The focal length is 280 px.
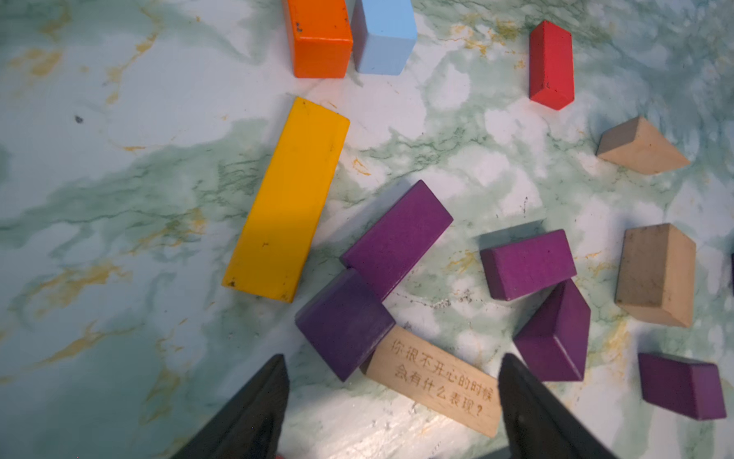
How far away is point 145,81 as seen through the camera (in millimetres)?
139

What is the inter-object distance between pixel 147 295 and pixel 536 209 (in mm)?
227

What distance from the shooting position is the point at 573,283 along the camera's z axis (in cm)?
18.2

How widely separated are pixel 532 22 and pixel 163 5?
263mm

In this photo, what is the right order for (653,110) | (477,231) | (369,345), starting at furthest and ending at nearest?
(653,110)
(477,231)
(369,345)

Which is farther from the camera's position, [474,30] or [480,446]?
[474,30]

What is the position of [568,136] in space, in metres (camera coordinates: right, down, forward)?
(0.162, -0.070, 0.207)

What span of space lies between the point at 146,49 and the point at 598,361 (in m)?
0.319

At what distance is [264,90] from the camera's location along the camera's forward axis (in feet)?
0.500

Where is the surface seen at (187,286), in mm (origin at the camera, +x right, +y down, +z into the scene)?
(-80, 23, 132)

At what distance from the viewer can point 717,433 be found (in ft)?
0.650

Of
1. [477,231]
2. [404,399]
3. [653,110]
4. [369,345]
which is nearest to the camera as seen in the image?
[369,345]

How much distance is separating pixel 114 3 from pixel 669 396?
385 millimetres

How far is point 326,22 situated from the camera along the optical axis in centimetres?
13.4

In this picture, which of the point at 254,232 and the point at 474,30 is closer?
the point at 254,232

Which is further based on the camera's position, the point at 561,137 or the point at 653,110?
the point at 653,110

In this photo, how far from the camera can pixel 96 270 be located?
125mm

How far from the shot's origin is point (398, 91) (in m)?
0.174

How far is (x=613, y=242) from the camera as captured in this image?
202 mm

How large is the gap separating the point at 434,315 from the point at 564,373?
7.9 centimetres

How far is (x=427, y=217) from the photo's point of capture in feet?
0.491

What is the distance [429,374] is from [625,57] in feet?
1.094

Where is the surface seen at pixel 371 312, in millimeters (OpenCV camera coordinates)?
(3, 33, 121)
